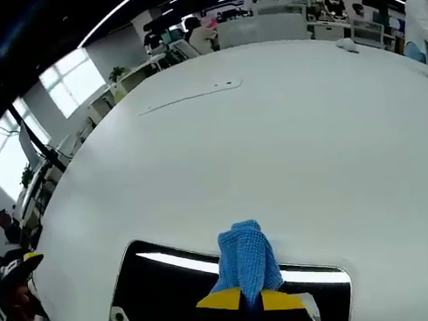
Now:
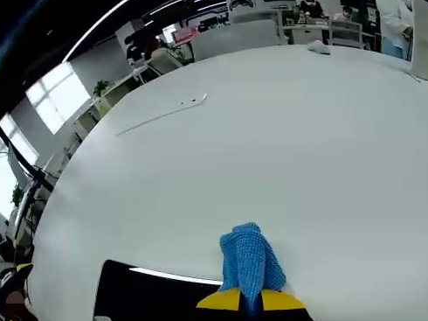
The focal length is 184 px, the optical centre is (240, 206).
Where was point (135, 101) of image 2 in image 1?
[156, 85]
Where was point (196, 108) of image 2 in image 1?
[227, 92]
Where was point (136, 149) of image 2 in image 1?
[160, 128]
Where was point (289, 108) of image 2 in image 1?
[325, 99]
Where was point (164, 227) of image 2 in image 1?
[197, 208]
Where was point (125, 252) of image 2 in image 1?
[147, 234]
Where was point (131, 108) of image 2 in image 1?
[151, 91]
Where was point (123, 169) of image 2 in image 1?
[146, 147]
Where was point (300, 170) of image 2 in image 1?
[344, 159]
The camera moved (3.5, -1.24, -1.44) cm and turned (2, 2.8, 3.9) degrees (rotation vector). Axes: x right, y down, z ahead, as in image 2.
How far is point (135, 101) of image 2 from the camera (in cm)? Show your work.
In image 1: (156, 85)
Lens distortion: too large to triangulate
Depth ≈ 61.3 cm
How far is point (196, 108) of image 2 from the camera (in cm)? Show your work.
In image 1: (227, 92)
Lens distortion: too large to triangulate
Depth ≈ 35.5 cm
